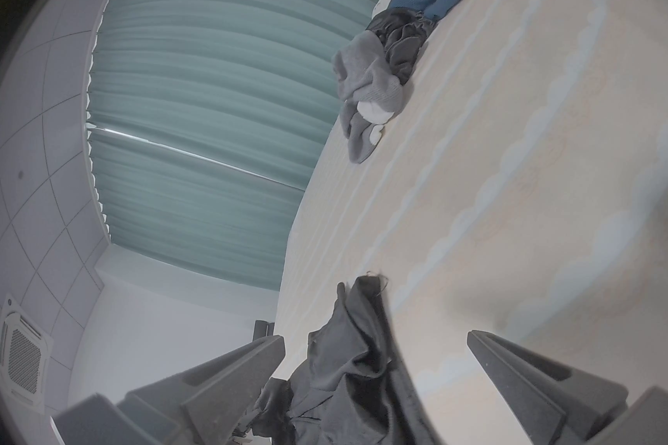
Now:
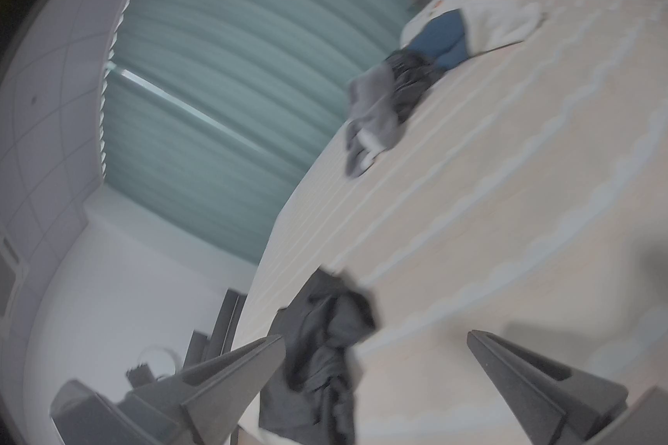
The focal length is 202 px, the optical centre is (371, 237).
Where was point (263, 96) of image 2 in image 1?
[248, 119]
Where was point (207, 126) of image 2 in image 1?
[200, 162]
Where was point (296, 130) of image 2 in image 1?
[289, 144]
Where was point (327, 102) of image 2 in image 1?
[313, 109]
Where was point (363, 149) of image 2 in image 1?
[368, 125]
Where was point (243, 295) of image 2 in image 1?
[271, 323]
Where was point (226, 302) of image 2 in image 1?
[256, 333]
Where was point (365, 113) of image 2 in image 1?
[360, 81]
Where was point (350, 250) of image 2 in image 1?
[384, 239]
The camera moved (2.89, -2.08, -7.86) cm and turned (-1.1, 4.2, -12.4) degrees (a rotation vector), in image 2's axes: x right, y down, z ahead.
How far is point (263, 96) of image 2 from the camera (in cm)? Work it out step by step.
In image 1: (248, 119)
Lens distortion: too large to triangulate
Depth ~ 119.9 cm
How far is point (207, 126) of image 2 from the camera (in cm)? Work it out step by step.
In image 1: (200, 162)
Lens distortion: too large to triangulate
Depth ~ 125.3 cm
